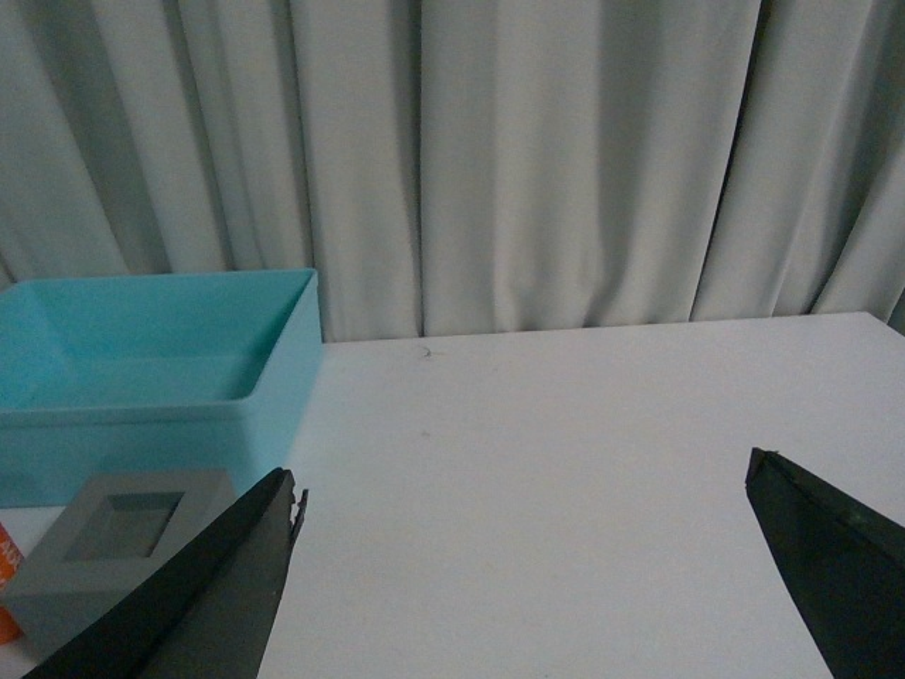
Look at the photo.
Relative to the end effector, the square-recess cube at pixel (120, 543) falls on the left.
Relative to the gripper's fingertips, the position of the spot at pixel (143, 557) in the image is lower.
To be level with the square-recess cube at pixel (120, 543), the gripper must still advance 155 millimeters.
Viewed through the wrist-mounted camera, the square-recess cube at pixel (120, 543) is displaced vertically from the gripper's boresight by 202 millimeters down.
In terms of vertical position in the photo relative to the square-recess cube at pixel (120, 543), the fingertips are further up.
